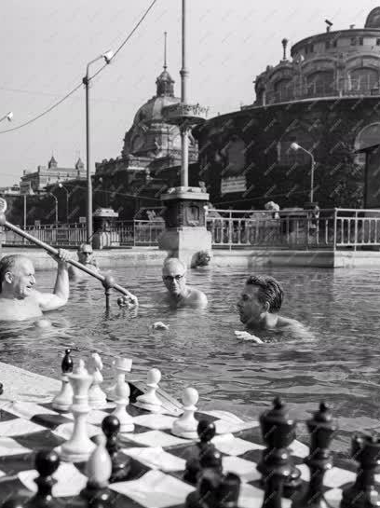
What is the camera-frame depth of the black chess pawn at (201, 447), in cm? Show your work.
Edge pixels: (211, 421), (191, 484)
Physical span across the view ≈ 22.3 cm
Span in the image = √((211 - 191)² + (484 - 421)²) = 66 px
Focal length ≈ 580 px
Depth = focal length · physical span / span in the image = 580 · 22.3 / 66 = 196.0 cm
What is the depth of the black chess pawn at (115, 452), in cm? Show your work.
Edge pixels: (110, 414), (121, 480)
Physical span across the view ≈ 22.4 cm
Span in the image = √((121 - 110)² + (480 - 414)²) = 67 px
Depth = focal length · physical span / span in the image = 580 · 22.4 / 67 = 193.9 cm
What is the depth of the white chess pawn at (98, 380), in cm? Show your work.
Edge pixels: (93, 352), (99, 409)
Physical span across the view ≈ 27.7 cm
Span in the image = √((99 - 93)² + (409 - 352)²) = 57 px
Depth = focal length · physical span / span in the image = 580 · 27.7 / 57 = 281.9 cm
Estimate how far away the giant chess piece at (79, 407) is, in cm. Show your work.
Edge pixels: (81, 359), (67, 462)
Physical span across the view ≈ 36.9 cm
Span in the image = √((81 - 67)² + (462 - 359)²) = 104 px
Depth = focal length · physical span / span in the image = 580 · 36.9 / 104 = 205.8 cm
